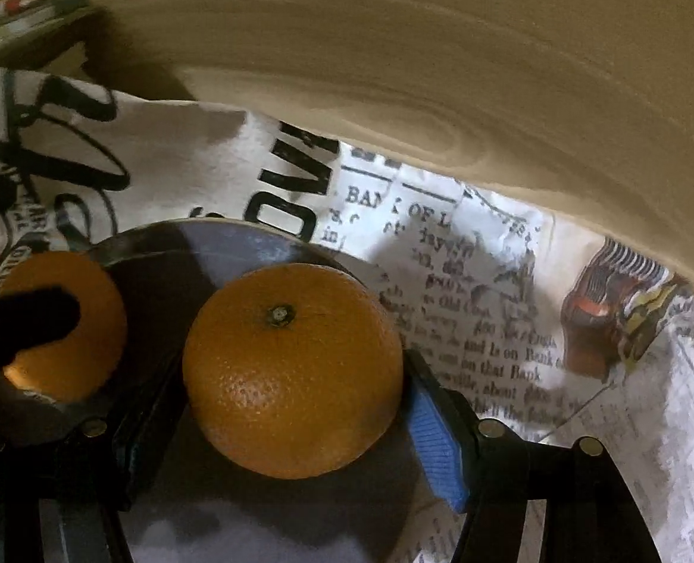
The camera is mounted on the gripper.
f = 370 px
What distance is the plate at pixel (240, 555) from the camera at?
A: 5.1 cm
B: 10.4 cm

B: 10.4 cm

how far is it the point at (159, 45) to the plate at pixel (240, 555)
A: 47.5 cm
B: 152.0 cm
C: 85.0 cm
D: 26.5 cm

D: 26.5 cm

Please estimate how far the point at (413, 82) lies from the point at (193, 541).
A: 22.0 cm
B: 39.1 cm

A: 22.0 cm

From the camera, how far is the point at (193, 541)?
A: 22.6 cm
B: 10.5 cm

B: 10.5 cm

